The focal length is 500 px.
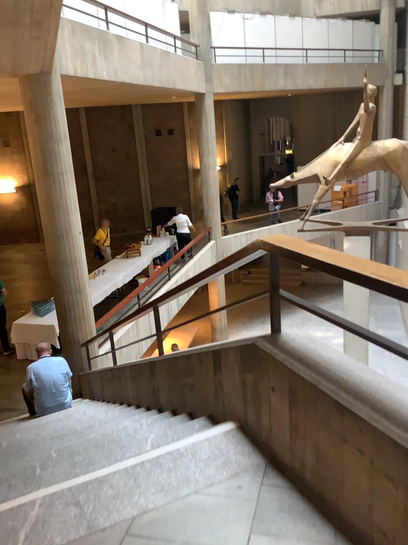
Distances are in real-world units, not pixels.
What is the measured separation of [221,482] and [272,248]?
994 millimetres

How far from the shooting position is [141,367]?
395 cm

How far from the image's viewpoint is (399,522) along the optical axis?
1500mm

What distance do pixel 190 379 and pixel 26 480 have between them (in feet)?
3.40

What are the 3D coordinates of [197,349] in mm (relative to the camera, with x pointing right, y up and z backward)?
(-35, -432, -2829)

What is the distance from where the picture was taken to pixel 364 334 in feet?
5.49

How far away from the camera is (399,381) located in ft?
5.96

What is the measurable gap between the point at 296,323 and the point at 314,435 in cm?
57

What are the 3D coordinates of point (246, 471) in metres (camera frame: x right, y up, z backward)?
(0.18, -0.84, -2.14)

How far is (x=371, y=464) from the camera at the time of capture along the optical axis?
5.17ft

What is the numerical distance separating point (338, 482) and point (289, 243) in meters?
0.87

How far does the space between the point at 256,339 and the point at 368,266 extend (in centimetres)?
81

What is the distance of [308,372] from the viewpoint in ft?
6.13

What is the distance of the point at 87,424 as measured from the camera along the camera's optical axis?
12.8 feet

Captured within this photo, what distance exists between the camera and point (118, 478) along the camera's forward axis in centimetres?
216

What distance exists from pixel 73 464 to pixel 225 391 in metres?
0.89

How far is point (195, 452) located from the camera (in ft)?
7.51

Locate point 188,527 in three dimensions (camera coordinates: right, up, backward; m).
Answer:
(-0.06, -0.94, -1.88)
